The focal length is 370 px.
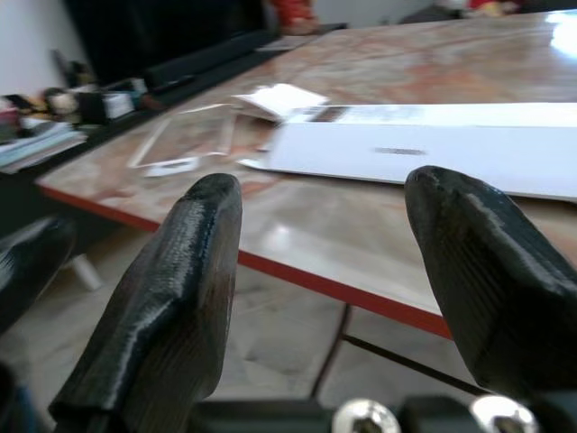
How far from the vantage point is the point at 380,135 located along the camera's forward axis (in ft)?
1.042

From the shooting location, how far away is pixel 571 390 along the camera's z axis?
0.066 meters

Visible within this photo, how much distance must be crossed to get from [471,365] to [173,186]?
355 mm

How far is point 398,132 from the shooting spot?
31.1cm

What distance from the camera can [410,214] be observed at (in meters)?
0.100

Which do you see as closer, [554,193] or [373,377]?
[554,193]

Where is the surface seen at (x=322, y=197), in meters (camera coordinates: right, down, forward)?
(0.030, -0.014, 0.314)

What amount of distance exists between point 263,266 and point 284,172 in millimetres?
118

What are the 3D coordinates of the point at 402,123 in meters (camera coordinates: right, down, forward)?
(0.101, -0.079, 0.321)

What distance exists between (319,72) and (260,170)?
356 mm

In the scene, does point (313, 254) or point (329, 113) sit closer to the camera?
point (313, 254)

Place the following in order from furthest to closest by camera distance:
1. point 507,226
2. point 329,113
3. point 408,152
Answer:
1. point 329,113
2. point 408,152
3. point 507,226

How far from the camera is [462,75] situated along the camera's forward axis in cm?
50.6

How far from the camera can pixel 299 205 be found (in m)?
0.311

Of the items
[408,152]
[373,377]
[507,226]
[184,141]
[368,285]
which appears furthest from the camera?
[373,377]

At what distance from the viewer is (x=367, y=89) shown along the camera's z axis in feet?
1.705

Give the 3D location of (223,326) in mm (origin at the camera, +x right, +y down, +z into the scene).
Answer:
(-12, 21, 69)

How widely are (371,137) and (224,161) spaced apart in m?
0.168

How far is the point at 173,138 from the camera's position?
0.505 meters

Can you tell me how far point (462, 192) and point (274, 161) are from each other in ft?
0.960

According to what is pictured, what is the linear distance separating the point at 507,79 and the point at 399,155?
28.1 cm

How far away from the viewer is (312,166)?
0.334 m

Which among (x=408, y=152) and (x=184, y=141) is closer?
(x=408, y=152)
